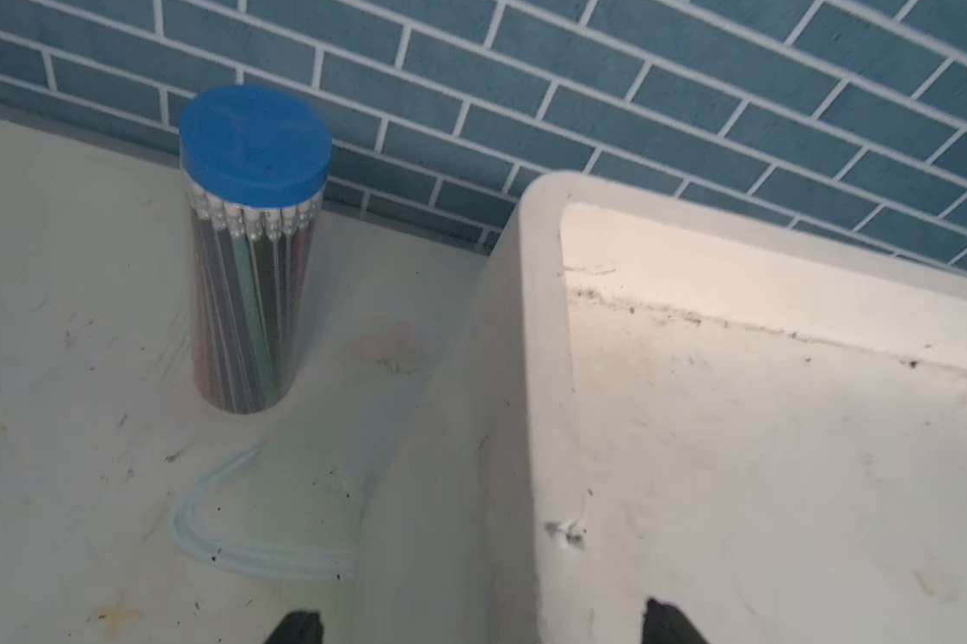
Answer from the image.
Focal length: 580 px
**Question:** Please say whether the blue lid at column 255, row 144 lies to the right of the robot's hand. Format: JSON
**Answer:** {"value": false}

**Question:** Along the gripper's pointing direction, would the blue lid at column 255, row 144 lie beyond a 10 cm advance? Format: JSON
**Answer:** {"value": true}

